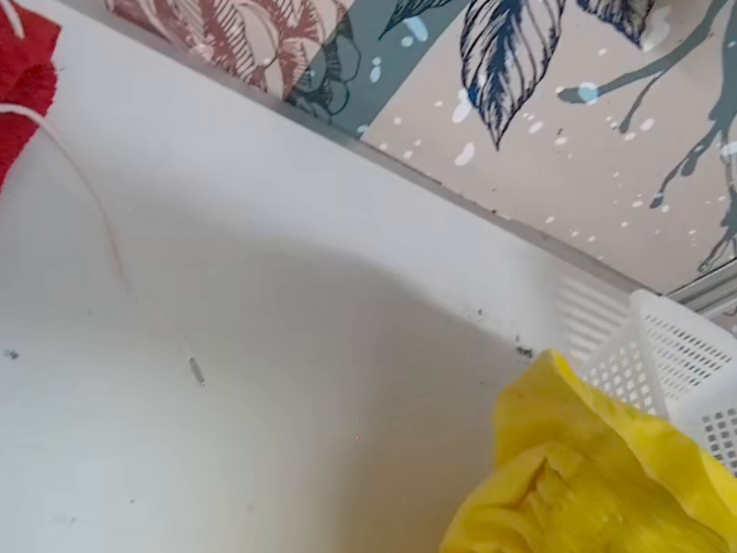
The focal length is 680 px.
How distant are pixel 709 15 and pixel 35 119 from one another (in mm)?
561

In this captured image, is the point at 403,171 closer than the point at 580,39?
No

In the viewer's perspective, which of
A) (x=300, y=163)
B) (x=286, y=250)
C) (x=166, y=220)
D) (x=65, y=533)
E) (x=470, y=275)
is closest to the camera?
(x=65, y=533)

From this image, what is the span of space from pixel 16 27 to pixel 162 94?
10.8cm

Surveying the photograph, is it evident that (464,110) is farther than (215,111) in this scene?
Yes

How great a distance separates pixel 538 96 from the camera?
671 millimetres

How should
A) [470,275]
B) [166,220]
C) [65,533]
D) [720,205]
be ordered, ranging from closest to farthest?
[65,533]
[166,220]
[470,275]
[720,205]

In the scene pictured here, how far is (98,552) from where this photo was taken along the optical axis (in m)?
0.34

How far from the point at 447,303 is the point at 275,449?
0.24 metres

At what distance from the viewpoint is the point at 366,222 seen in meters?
0.60

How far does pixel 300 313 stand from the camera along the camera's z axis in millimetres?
503

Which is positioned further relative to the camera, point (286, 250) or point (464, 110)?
point (464, 110)

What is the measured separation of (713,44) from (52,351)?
0.61 m

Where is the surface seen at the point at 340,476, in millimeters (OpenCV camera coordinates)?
(-20, 126, 461)

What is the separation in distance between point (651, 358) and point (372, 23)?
1.203ft

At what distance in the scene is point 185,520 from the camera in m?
0.38

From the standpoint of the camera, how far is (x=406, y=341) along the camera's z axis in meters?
0.57

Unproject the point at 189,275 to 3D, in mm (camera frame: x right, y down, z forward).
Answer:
(-120, -1, 455)

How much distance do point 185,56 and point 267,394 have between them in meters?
0.29

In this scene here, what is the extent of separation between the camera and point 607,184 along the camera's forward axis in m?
0.79

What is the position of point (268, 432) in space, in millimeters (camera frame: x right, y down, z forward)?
(-65, 94, 441)

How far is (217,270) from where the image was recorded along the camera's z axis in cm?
47.3

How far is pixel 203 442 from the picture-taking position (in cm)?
40.8
